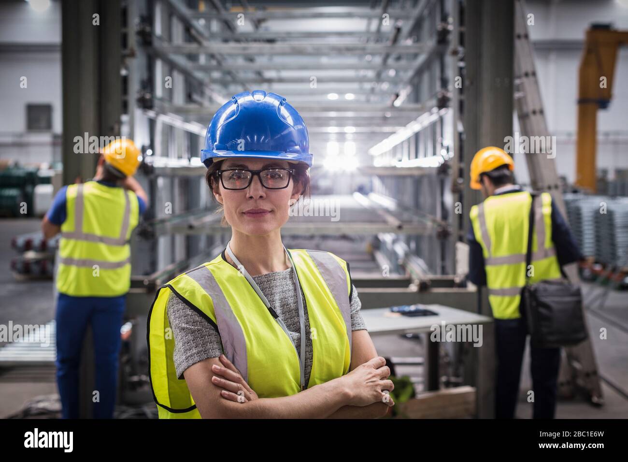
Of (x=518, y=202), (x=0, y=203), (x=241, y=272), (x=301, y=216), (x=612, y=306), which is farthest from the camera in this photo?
(x=0, y=203)

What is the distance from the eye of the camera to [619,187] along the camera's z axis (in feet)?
50.8

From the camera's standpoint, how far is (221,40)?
732 centimetres

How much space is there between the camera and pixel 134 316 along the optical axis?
4031 millimetres

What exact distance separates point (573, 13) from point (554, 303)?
1795 cm

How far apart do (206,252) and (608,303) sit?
5.98 meters

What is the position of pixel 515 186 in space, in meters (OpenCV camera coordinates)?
(1.27, -0.28, 3.42)

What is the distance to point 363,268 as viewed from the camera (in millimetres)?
9508

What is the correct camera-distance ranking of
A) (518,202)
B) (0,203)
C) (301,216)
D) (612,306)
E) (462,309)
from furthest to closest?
(0,203) → (612,306) → (301,216) → (462,309) → (518,202)

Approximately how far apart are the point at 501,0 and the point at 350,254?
26.1 feet

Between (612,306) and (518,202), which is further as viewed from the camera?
(612,306)

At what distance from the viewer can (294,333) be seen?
45.9 inches

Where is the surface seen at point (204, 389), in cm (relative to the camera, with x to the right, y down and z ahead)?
(-21, 31, 105)

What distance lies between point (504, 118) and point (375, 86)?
5681mm

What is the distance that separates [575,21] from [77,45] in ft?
60.2

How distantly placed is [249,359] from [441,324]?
2402mm

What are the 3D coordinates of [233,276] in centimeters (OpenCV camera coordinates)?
(-17, 10, 116)

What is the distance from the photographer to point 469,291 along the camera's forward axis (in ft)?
13.0

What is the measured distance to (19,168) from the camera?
19766mm

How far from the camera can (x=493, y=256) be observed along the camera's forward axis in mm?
3443

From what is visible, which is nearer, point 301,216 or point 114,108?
point 114,108

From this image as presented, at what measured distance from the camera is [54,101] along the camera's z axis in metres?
21.0

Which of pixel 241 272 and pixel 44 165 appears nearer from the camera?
pixel 241 272
